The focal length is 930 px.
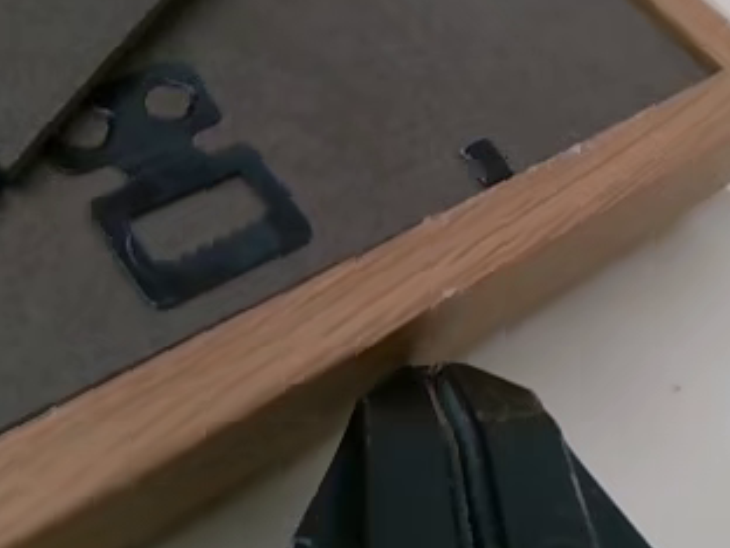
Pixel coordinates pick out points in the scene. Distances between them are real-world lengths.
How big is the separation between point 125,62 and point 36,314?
0.120 ft

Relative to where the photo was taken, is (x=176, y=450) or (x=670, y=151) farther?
(x=670, y=151)

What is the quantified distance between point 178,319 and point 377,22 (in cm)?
5.3

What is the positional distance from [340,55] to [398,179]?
0.82 inches

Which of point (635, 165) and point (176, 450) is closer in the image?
point (176, 450)

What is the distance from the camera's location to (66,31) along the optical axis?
0.105 m

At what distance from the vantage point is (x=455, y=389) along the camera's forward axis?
0.089m

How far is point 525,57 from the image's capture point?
4.91 inches

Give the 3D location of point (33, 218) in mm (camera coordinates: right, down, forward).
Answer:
(-34, -6, 93)

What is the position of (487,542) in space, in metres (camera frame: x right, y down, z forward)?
(0.009, 0.019, 0.066)

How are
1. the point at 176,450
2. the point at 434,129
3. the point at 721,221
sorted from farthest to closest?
the point at 721,221, the point at 434,129, the point at 176,450

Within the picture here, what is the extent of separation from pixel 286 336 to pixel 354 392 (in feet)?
0.047

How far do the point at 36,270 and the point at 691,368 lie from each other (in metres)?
0.094

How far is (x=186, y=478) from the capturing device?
0.087 metres

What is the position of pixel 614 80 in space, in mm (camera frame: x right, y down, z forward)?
(34, -26, 126)

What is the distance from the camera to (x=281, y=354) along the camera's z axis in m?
0.088

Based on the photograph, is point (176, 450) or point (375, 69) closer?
point (176, 450)

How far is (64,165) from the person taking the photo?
0.098m

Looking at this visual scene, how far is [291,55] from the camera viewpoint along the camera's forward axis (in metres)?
0.115

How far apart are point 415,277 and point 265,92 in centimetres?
3.1

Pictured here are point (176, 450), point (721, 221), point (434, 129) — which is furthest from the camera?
point (721, 221)

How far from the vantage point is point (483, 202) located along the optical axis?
4.15 inches

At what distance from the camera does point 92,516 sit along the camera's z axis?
0.077m
